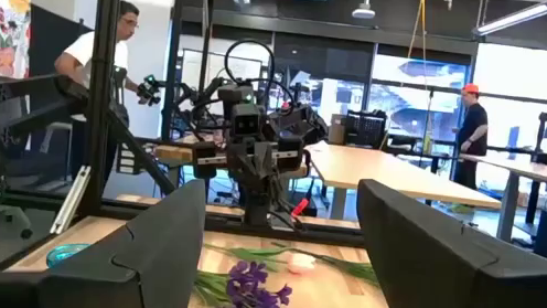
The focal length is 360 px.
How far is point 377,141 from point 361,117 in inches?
13.34

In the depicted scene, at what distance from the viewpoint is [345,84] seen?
4942mm

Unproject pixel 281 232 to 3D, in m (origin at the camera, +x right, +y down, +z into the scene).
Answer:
(0.017, 0.166, 0.777)

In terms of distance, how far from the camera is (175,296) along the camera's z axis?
2.97 inches

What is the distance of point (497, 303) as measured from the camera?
0.194 ft

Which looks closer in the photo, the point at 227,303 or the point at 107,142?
the point at 227,303

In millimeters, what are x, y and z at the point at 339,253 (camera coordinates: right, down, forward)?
(132, 200, 743)

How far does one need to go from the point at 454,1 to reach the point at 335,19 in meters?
1.60

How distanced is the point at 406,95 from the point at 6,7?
14.901ft

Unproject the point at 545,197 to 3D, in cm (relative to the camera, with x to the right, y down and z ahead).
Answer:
(271.4, 42.6, 372.0)

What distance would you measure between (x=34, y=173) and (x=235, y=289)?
2780mm

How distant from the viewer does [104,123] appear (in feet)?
2.38

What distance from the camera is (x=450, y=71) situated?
4.93 m

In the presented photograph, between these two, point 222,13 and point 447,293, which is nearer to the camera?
point 447,293

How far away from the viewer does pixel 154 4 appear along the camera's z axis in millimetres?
3454

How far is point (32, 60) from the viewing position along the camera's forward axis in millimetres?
2880

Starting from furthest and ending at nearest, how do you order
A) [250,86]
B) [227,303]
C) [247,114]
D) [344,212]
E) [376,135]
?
1. [376,135]
2. [344,212]
3. [250,86]
4. [247,114]
5. [227,303]

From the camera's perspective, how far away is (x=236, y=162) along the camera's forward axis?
0.58 meters

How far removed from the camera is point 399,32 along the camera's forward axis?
15.852 feet

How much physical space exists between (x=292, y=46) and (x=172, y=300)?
16.568 ft

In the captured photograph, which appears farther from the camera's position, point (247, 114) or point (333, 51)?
point (333, 51)

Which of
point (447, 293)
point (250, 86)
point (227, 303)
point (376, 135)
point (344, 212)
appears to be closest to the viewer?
point (447, 293)

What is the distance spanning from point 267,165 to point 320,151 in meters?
2.09
